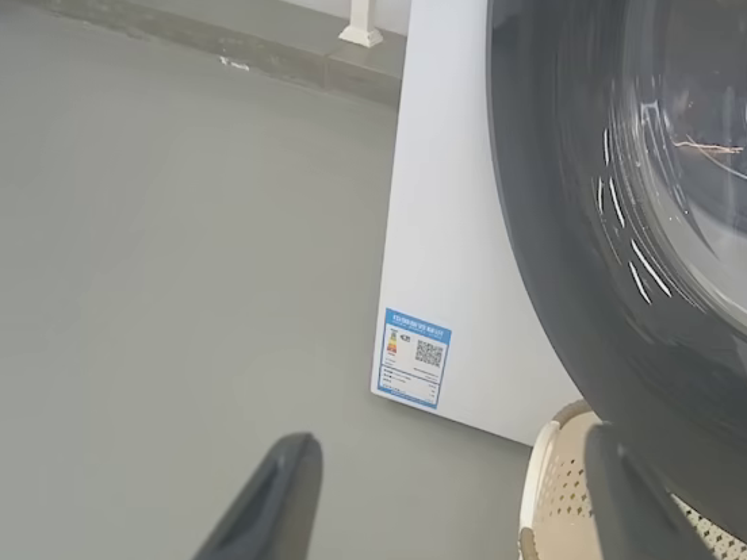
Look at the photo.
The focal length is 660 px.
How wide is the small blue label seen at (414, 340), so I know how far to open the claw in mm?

62

